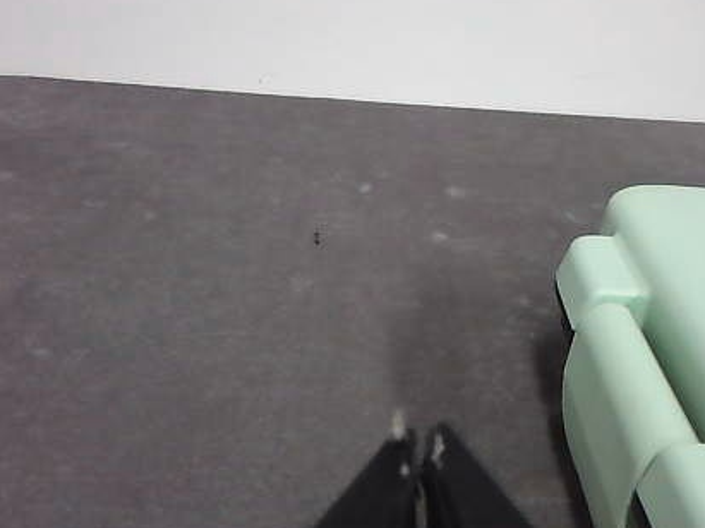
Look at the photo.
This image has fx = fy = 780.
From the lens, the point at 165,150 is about 58 cm away.
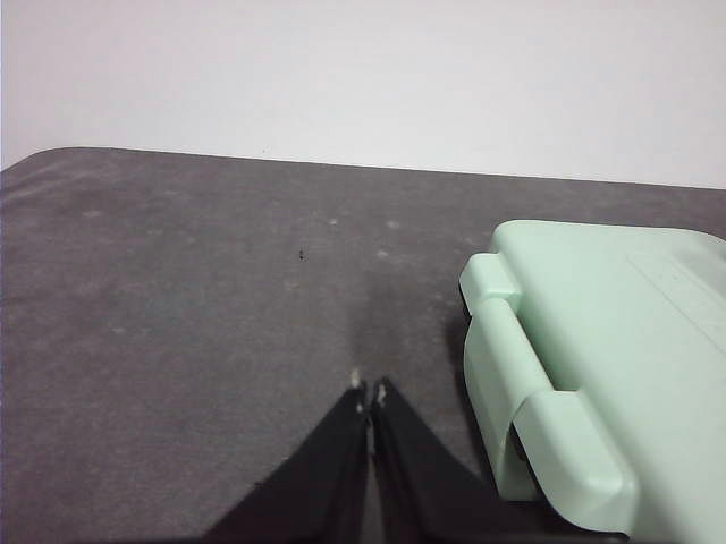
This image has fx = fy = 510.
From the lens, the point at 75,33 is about 61 cm away.
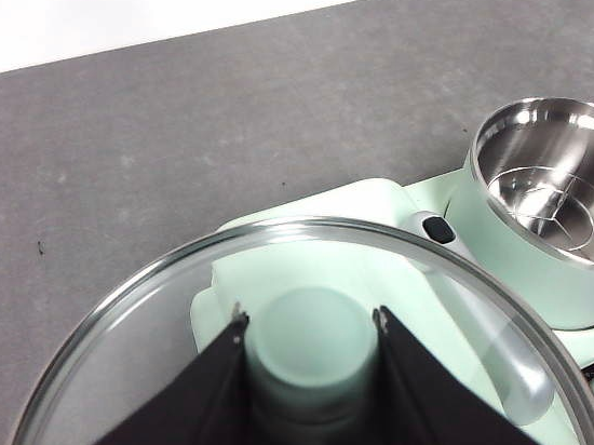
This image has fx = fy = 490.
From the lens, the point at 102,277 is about 44 cm away.
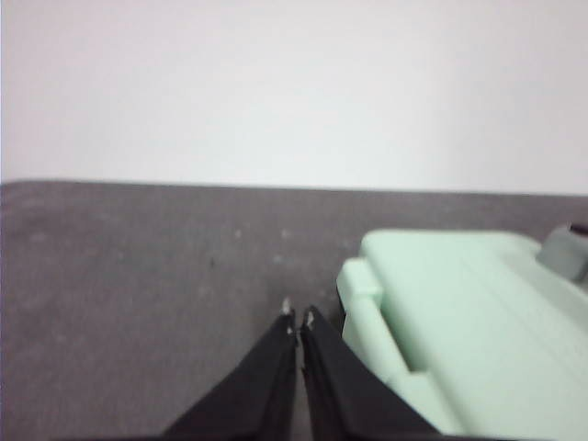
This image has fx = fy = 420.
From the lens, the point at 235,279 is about 44 cm away.
